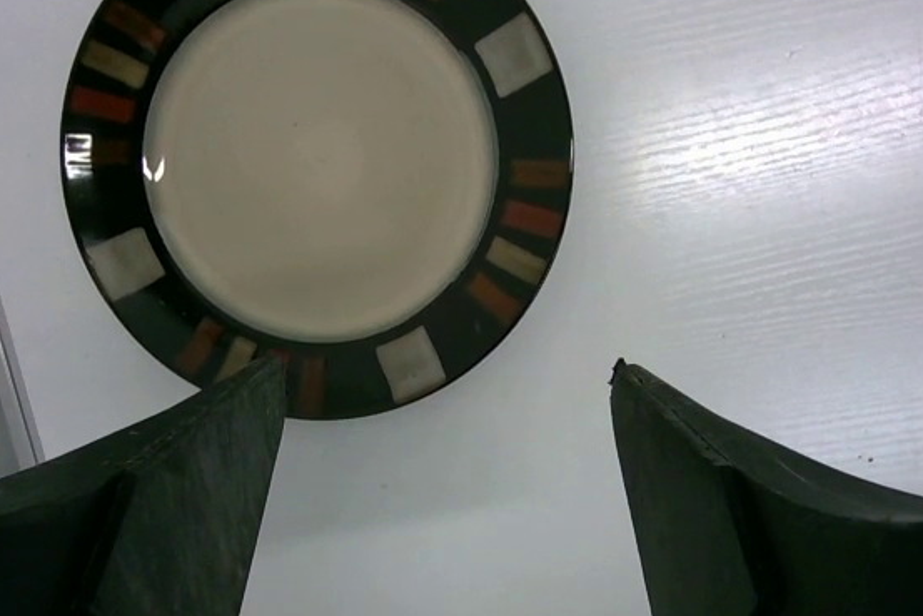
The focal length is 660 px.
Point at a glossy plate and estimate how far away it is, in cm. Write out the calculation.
Pixel: (316, 112)
Edges: (62, 156), (569, 156)
Apparent size = 569 - 62 = 507 px
Actual size ≈ 22.7 cm
Distance from the camera = focal length · actual size / apparent size = 660 · 22.7 / 507 = 29.6 cm
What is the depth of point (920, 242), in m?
0.282
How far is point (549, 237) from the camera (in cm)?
27.7
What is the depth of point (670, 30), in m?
0.281
